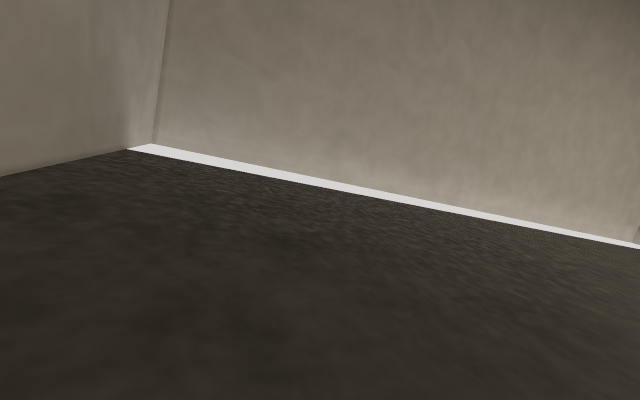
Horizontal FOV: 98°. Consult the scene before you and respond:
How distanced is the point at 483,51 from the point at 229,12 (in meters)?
3.49

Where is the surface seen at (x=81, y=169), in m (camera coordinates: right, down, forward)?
(-1.195, -0.153, 1.393)

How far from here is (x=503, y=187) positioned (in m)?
4.79

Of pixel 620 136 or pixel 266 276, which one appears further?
pixel 620 136

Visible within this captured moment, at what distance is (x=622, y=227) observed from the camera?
6.17 metres

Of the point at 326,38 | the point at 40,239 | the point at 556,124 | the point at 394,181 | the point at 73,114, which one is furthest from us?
the point at 556,124

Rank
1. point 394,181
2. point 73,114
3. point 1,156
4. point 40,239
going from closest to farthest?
1. point 40,239
2. point 1,156
3. point 73,114
4. point 394,181

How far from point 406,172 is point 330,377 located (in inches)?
154.22

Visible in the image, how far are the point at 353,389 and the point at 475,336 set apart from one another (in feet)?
1.47

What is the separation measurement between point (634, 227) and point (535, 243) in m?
6.26

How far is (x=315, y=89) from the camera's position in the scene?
343.5 cm

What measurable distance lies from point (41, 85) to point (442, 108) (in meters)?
4.21

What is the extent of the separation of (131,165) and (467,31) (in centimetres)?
441.2

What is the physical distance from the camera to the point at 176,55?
292.1 cm

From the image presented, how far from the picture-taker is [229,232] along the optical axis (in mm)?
1045

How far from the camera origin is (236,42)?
3057 mm

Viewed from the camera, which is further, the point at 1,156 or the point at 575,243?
the point at 575,243

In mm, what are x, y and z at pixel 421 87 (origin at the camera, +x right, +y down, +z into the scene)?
(1410, -1563, 3862)

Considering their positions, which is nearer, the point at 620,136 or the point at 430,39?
the point at 430,39

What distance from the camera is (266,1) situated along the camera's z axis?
304.7 centimetres

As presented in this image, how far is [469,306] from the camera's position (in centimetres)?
91.7

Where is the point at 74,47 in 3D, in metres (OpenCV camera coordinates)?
(-1.196, -0.743, 1.354)

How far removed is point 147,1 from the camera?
7.215 feet
